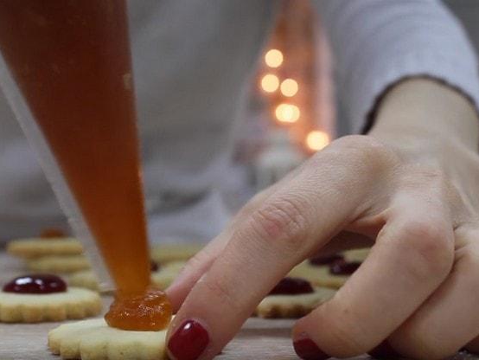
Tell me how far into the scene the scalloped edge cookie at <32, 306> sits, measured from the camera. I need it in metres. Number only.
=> 0.482
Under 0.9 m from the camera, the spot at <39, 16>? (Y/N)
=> Y.
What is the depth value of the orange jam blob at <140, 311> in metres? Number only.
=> 0.423
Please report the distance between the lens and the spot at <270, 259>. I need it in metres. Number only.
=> 0.402
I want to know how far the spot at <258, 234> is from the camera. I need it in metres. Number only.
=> 0.402
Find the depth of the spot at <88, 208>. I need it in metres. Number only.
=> 0.418
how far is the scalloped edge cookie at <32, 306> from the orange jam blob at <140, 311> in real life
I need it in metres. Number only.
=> 0.071
